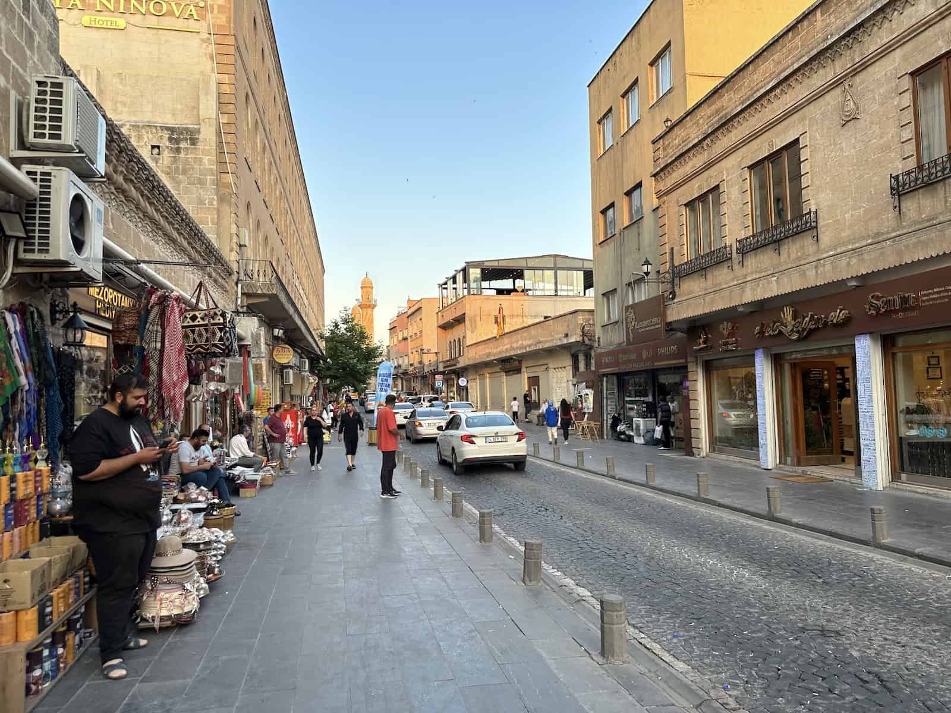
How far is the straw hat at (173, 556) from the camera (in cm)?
525.4
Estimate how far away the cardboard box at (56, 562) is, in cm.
455.1
